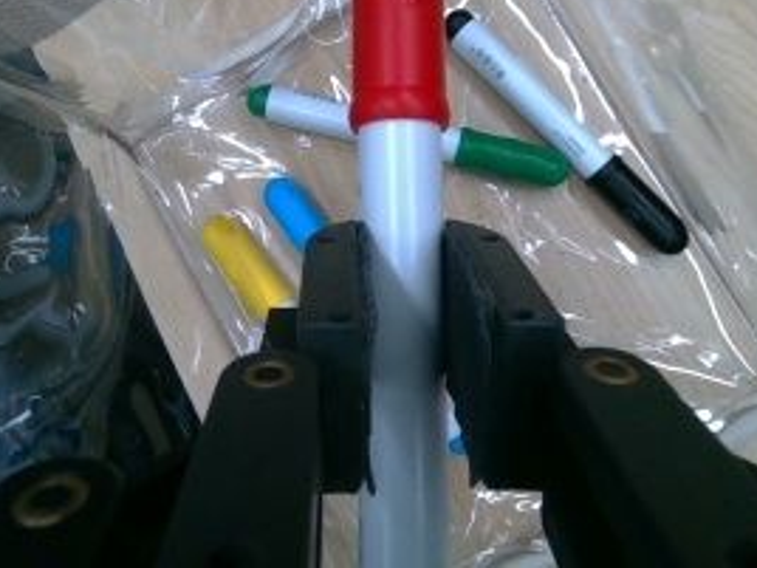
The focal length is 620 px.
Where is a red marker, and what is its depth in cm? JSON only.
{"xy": [396, 97], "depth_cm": 10.8}
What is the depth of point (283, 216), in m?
0.26
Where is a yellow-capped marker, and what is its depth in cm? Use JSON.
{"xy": [261, 289], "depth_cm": 25.3}
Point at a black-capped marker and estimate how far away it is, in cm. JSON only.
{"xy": [611, 176], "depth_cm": 24.7}
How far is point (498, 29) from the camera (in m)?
0.27
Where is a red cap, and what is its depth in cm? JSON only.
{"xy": [396, 7], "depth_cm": 11.2}
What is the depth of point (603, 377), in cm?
7.1
